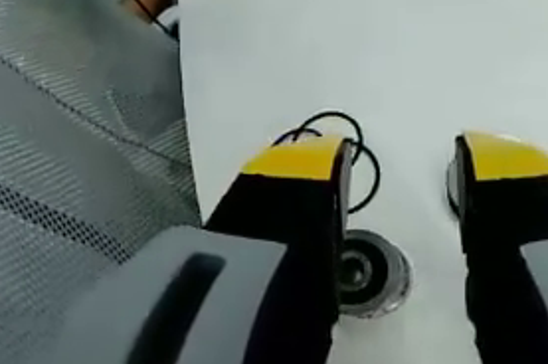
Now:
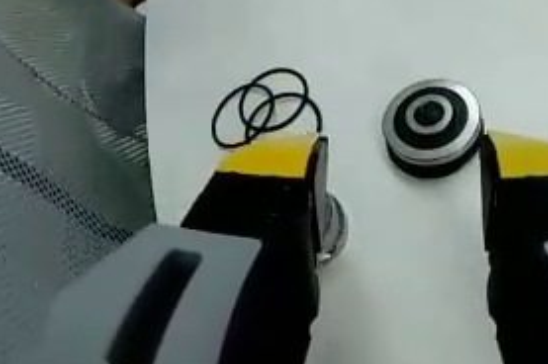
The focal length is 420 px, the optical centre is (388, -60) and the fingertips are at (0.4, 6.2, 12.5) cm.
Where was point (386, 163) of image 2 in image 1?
[444, 203]
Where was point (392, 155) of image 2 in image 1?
[449, 198]
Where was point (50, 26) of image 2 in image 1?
[80, 56]
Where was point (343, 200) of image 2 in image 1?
[404, 248]
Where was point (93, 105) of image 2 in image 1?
[131, 134]
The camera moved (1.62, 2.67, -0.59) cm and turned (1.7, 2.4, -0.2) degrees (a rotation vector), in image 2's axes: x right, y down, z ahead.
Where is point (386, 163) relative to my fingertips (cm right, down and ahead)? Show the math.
Same point in image 1: (444, 203)
Lens distortion: too large to triangulate
Estimated depth ≈ 16.6 cm
Right of the camera ≈ -0.1 cm
Down from the camera ≈ 9.8 cm
Offset = (right, down, depth) - fingertips = (-0.1, 9.8, 16.6) - (0.4, 6.2, 12.5) = (-0.5, 3.6, 4.1) cm
Is that point where the fingertips would close? no
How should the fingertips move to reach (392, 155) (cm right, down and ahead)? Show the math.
Same point in image 1: (449, 198)
Lens distortion: too large to triangulate
Estimated depth ≈ 16.5 cm
Right of the camera ≈ 0.2 cm
Down from the camera ≈ 9.3 cm
Offset = (right, down, depth) - fingertips = (0.2, 9.3, 16.5) - (0.4, 6.2, 12.5) = (-0.2, 3.1, 4.0) cm
Is that point where the fingertips would close? no
